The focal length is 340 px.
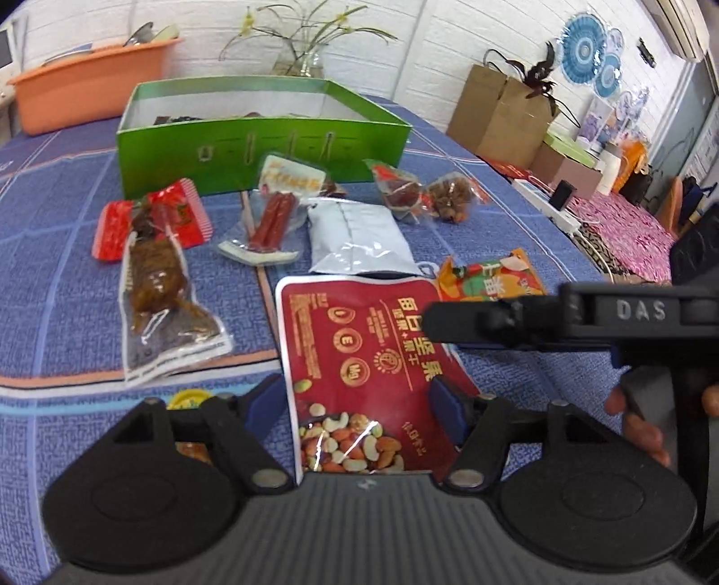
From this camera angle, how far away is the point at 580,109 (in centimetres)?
99.2

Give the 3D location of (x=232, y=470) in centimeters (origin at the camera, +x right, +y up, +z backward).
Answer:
(-3.1, -3.8, -6.3)

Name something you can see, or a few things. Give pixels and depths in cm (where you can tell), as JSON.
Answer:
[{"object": "green box", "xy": [261, 149], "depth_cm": 25.1}, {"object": "orange basin", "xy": [90, 90]}, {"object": "table", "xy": [54, 288]}, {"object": "red nut pouch", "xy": [360, 342], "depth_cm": 17.3}]

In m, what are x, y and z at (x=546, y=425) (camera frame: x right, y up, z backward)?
(0.049, -0.035, -0.080)

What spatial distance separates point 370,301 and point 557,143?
1.01 m

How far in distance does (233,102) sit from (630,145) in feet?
6.09

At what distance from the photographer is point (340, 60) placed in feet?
2.12

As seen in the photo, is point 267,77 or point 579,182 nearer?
point 267,77

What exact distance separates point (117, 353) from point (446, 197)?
0.982ft

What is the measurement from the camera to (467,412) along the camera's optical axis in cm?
10.1

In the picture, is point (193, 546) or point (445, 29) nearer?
point (193, 546)

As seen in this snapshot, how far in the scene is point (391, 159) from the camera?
0.34 m

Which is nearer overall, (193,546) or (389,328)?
(193,546)

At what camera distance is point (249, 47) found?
1.774 ft

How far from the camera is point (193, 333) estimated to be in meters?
0.15

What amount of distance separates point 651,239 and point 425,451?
156.6cm

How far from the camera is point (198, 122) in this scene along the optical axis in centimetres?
20.2

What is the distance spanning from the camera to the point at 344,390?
0.15 m
